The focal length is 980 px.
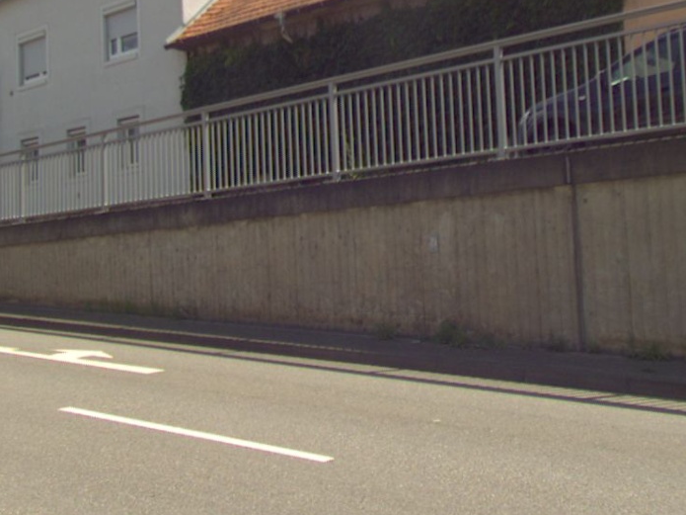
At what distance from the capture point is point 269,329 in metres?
13.0

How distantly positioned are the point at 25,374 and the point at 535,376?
5.20 meters

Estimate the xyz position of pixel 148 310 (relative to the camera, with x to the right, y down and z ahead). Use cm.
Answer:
(-292, 76, 1470)

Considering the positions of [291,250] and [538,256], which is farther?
[291,250]

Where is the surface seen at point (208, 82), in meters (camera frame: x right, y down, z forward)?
(-3.15, -4.00, 22.92)

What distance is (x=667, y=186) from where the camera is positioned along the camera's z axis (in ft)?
31.3

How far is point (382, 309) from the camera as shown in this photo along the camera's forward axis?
1180 centimetres

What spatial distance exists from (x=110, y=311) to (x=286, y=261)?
3.88 m

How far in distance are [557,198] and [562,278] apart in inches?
31.7

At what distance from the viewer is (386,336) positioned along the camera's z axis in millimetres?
11540

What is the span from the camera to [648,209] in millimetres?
9656

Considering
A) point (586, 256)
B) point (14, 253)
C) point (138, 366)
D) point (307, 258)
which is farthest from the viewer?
point (14, 253)

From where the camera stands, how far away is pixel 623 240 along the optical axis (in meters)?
9.85

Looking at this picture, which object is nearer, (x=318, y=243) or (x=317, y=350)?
(x=317, y=350)

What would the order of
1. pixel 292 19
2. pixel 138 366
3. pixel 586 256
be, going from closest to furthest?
1. pixel 586 256
2. pixel 138 366
3. pixel 292 19

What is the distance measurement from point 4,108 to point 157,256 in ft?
53.8

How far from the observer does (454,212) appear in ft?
36.5

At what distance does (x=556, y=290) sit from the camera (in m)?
10.3

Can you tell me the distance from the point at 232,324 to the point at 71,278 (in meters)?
3.85

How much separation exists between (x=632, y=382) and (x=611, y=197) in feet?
6.75

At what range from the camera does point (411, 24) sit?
19486 mm

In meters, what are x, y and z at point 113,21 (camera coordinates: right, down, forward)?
(-6.13, -6.08, 25.77)
